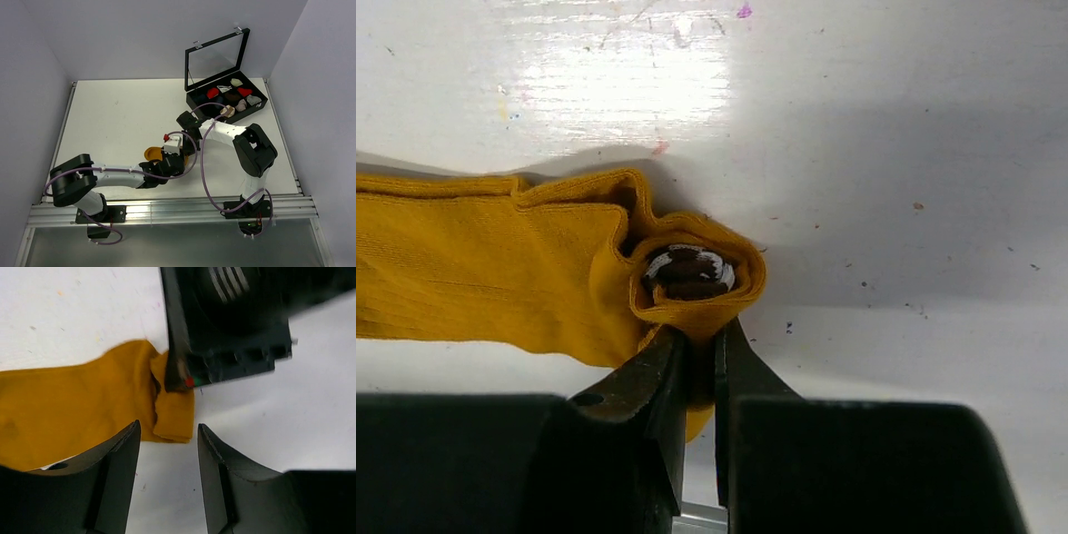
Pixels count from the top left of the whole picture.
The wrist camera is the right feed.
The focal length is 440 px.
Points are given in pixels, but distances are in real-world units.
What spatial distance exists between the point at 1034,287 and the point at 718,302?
94 millimetres

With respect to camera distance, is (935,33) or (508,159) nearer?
(935,33)

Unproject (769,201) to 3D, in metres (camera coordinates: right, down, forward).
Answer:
(0.014, -0.019, 0.127)

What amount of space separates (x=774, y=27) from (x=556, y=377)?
7.30 inches

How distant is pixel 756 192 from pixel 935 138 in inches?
1.88

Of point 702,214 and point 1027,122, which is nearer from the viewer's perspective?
point 1027,122

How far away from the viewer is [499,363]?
217 millimetres

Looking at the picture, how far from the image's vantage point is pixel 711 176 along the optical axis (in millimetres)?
125

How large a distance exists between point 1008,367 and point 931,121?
0.326ft

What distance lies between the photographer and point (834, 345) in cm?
16.1

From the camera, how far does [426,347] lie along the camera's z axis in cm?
22.1

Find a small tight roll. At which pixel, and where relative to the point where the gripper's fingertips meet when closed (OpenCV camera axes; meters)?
(689, 273), offset (-0.004, -0.016, -0.014)

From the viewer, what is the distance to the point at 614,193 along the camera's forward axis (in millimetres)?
133

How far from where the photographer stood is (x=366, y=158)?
0.146 metres

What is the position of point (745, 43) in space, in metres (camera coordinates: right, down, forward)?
(0.006, -0.051, 0.101)

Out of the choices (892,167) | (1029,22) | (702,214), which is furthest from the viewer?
(702,214)

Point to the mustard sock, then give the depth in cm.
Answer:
(490, 266), 16.2 cm

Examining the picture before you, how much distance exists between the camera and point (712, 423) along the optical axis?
8.40 inches

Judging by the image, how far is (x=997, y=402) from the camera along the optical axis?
165 mm
